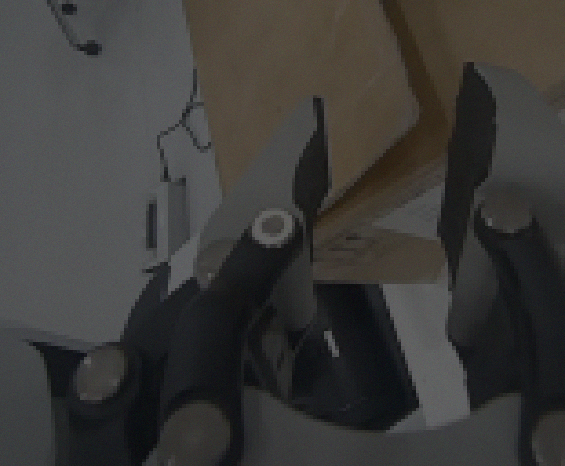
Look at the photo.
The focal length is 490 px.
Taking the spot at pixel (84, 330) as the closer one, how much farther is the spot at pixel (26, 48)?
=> roughly 0.78 m
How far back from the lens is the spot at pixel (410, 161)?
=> roughly 0.18 m
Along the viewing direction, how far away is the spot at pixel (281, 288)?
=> roughly 0.09 m
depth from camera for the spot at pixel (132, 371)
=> roughly 0.08 m
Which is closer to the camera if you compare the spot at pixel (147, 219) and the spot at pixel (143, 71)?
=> the spot at pixel (147, 219)
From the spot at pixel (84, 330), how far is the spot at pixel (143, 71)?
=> roughly 0.87 m
